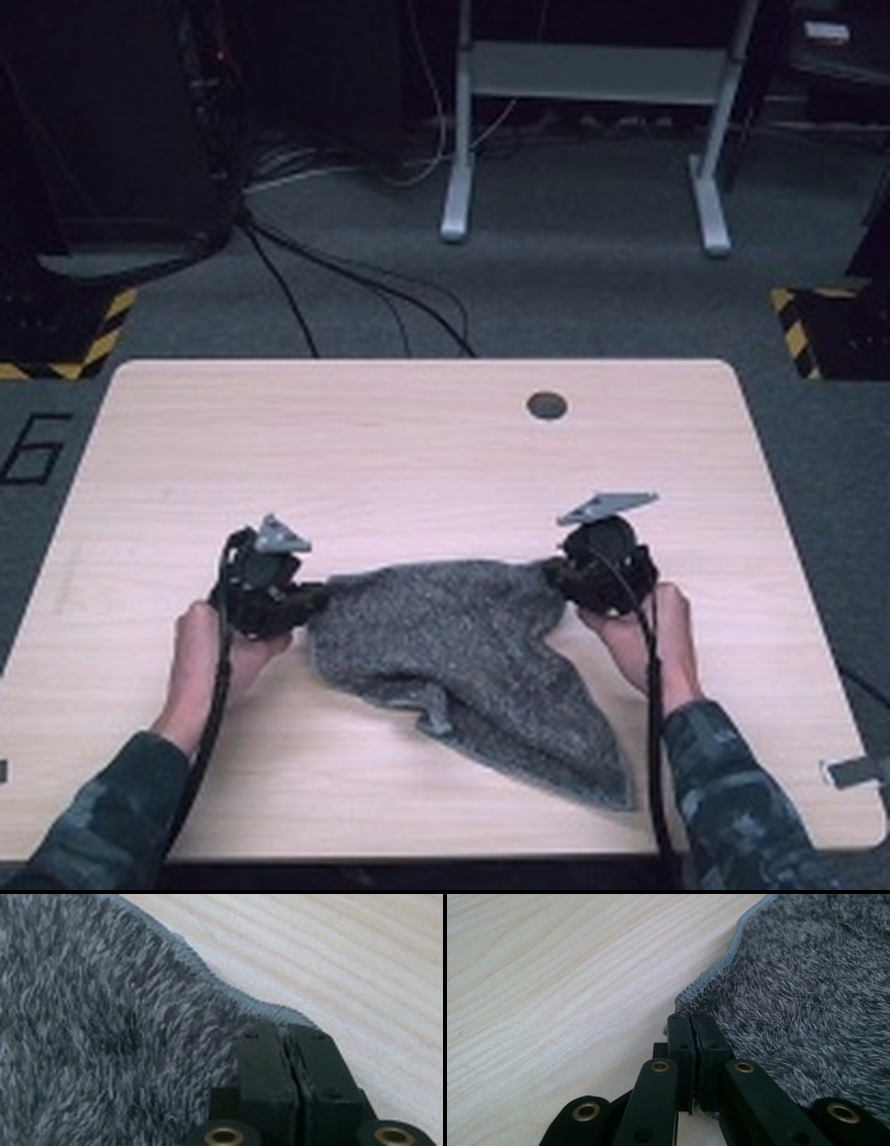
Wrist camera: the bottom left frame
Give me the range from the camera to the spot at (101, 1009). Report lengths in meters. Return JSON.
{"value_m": 0.159}

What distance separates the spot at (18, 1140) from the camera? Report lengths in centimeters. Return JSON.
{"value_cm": 13.6}

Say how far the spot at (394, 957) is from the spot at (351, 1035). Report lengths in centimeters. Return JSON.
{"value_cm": 3.6}

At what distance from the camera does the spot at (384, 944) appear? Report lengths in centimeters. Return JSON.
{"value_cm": 17.0}

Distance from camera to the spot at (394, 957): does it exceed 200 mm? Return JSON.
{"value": false}

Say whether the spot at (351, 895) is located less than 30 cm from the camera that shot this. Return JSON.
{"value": true}

